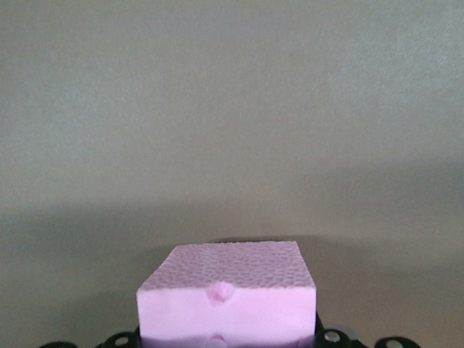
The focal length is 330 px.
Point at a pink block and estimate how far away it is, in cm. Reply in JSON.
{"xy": [218, 300], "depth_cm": 10.9}
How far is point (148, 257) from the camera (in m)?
0.19
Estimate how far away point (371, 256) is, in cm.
19.1
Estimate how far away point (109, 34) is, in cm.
17.8
